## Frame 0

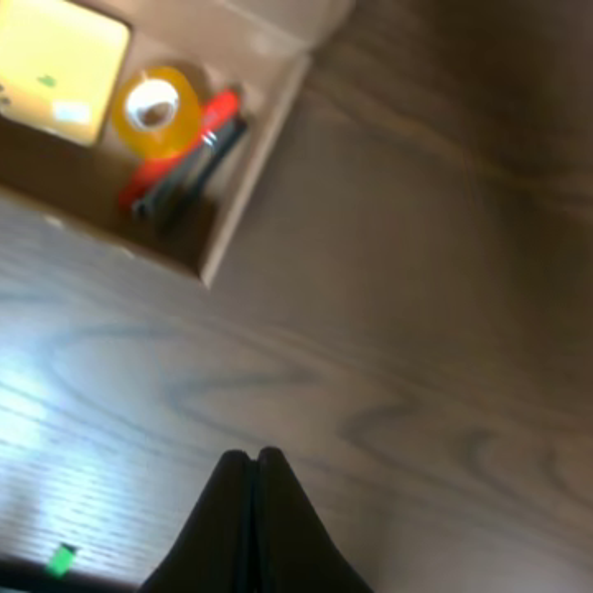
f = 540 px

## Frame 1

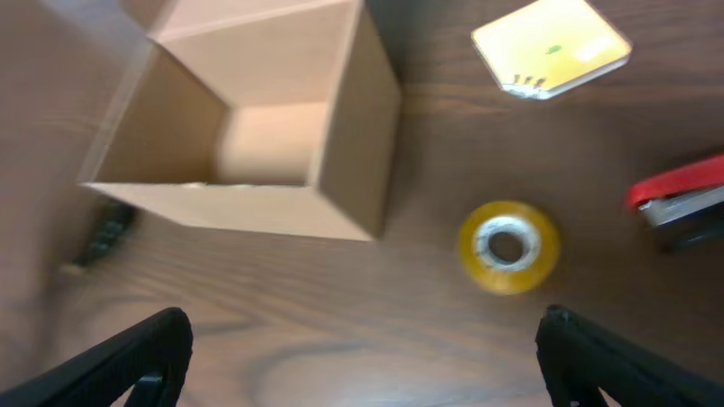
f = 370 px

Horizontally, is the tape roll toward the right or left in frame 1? right
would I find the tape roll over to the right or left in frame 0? left
